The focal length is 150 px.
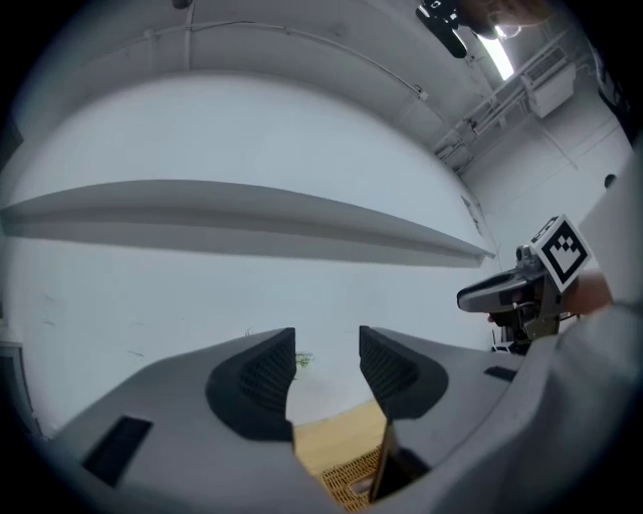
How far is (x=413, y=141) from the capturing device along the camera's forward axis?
142.9 centimetres

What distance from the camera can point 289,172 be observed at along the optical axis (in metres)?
0.453

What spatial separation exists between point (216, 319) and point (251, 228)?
32.6cm

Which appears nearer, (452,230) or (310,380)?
(310,380)

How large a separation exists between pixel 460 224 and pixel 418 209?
2.292 ft

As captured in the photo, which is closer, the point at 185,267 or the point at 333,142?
the point at 185,267

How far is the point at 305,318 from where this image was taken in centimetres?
47.9

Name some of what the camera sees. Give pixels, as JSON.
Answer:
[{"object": "wicker", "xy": [352, 481]}]

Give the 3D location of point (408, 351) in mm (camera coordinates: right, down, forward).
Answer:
(38, 43, 56)

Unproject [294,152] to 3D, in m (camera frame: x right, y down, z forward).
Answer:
(-0.107, -0.389, 0.500)

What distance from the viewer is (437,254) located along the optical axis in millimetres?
960

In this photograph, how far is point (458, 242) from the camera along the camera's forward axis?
91.8cm

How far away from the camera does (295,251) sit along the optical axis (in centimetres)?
55.0

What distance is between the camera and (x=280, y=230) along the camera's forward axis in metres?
0.555

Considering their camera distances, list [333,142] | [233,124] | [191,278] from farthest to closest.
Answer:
[333,142], [233,124], [191,278]

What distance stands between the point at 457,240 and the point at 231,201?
1.351m

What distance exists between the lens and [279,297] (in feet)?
1.548

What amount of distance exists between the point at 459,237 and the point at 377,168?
2.618 ft
